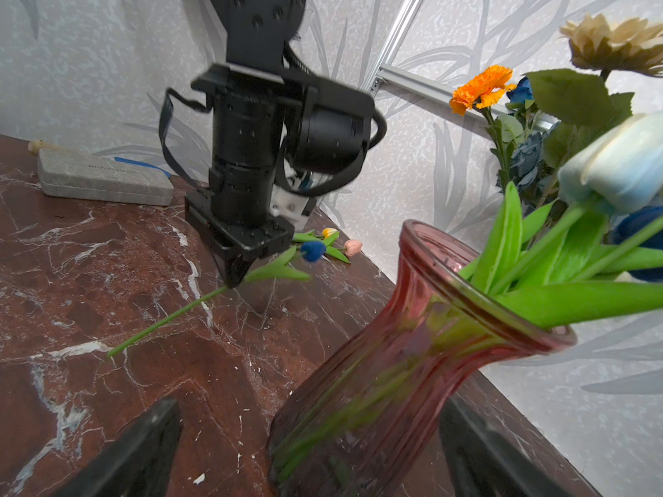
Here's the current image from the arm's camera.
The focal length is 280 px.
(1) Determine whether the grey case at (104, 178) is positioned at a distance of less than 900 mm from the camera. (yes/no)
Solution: Yes.
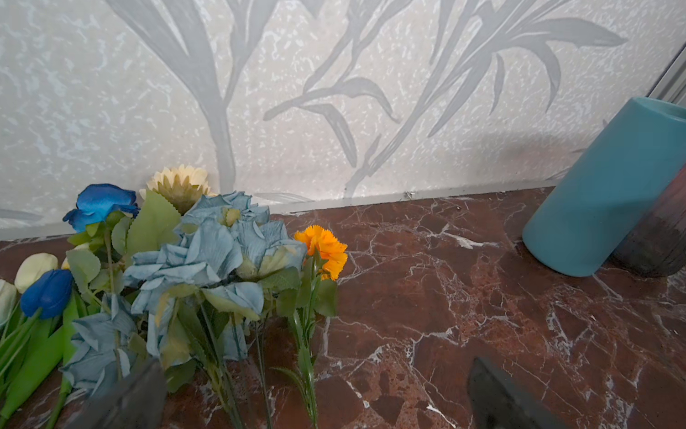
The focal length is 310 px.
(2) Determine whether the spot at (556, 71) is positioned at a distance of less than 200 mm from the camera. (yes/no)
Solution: No.
